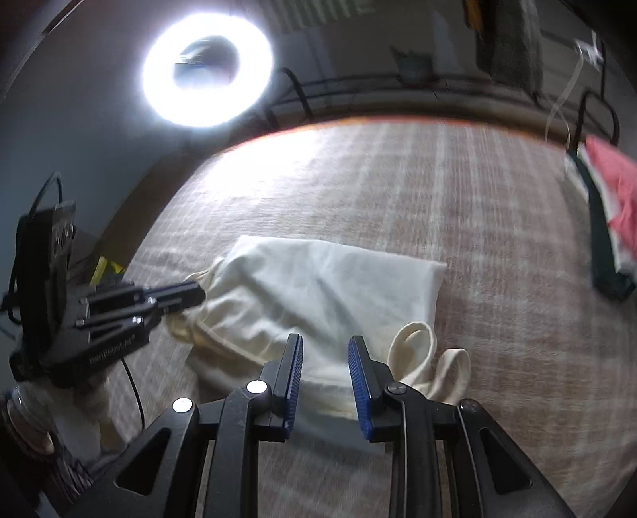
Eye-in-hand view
Input: how far away is point <395, 112> from the camera in this shot
(Unit: centimeters) No need to be exact. Digits only.
Output: 91
Input: how far away is the loose strap at <414, 346> from the camera in this shot
(Unit: centimeters) No need to be exact. Digits only.
Output: 17
Input: how far away is point <383, 188> from the camera in this shot
(Unit: centimeters) No need to be exact. Digits only.
Output: 26
